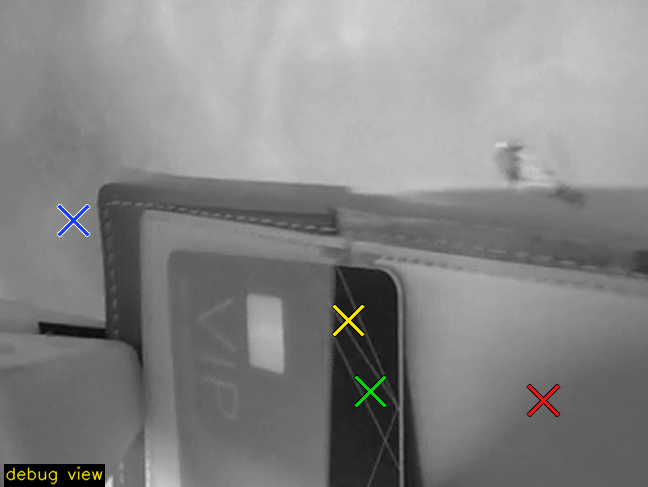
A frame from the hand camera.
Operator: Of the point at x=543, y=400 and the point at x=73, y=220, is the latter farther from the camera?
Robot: yes
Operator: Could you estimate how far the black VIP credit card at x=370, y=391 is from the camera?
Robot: around 10.2 centimetres
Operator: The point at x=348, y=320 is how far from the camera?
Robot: around 10.4 centimetres
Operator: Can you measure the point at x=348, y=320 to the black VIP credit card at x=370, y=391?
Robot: around 1.0 centimetres
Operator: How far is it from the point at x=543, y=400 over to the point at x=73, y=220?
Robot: around 10.9 centimetres
